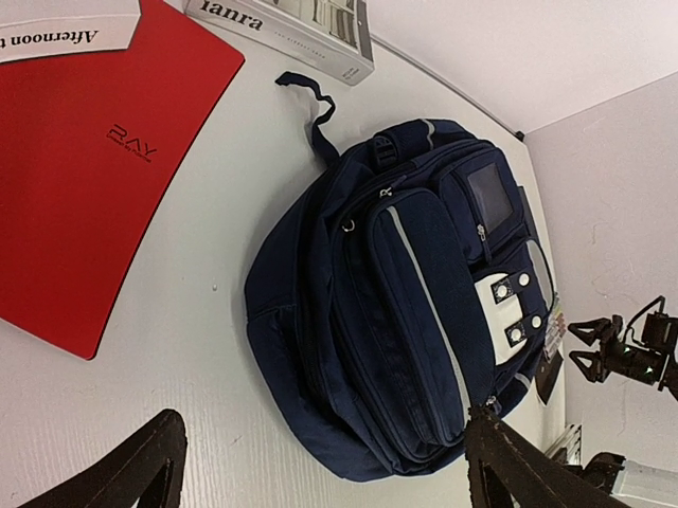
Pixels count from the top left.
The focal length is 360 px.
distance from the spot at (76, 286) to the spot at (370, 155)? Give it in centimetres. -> 28.6 centimetres.
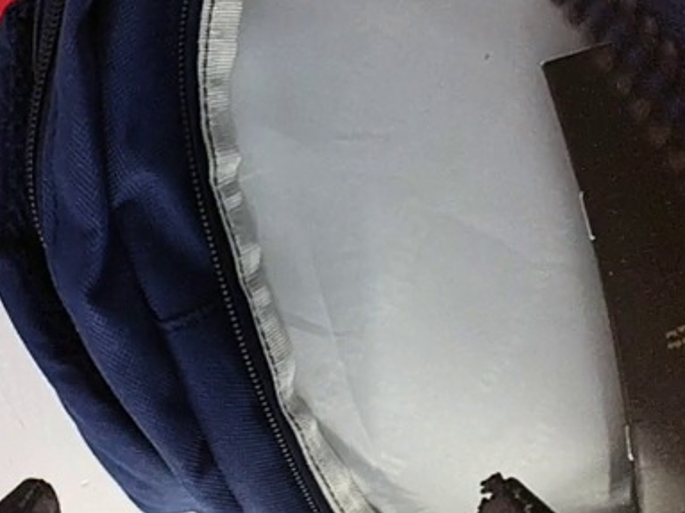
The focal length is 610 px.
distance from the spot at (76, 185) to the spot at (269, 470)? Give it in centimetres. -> 9.7 centimetres.
